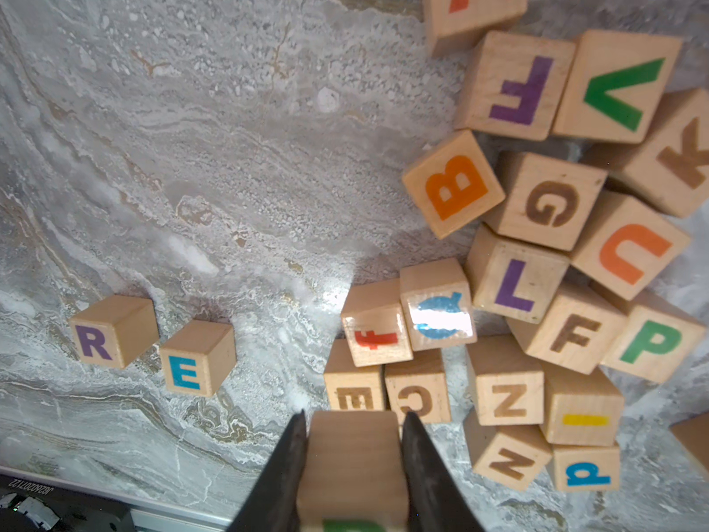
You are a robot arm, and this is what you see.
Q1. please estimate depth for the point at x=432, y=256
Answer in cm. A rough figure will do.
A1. 16

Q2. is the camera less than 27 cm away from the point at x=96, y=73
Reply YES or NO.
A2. YES

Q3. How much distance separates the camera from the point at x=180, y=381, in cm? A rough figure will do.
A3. 17

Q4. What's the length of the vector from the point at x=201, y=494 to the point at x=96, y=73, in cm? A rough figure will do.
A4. 29

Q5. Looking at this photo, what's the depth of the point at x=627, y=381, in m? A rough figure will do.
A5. 0.17

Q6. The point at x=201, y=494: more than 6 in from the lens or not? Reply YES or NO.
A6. YES

